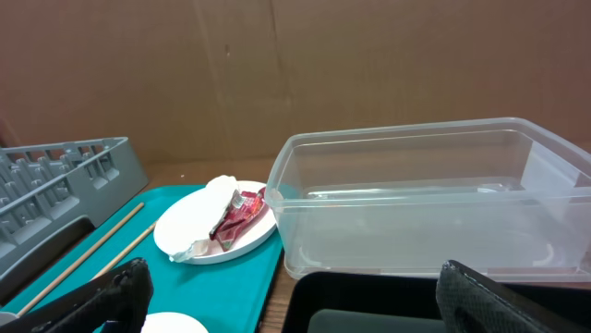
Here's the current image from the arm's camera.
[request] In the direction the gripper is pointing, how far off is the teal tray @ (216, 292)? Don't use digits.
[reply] Seventeen centimetres
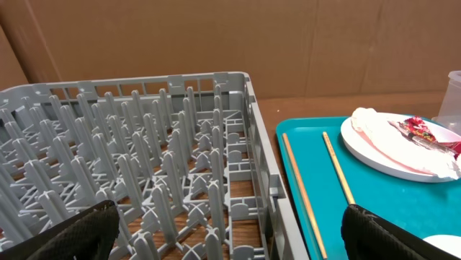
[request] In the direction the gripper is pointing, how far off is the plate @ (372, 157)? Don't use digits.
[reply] Twenty-three centimetres
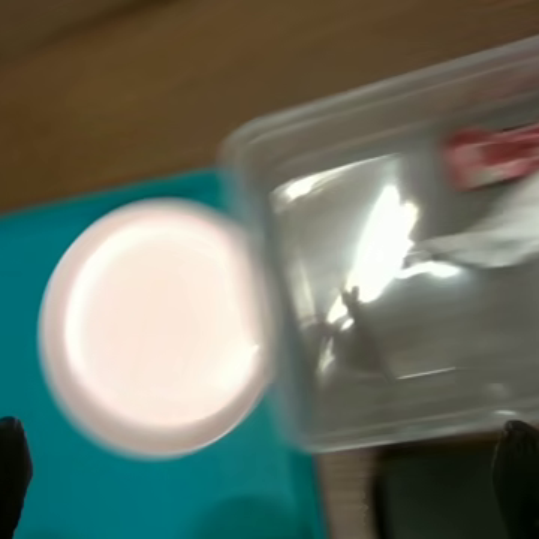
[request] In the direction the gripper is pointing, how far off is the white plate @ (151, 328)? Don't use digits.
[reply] Twenty-four centimetres
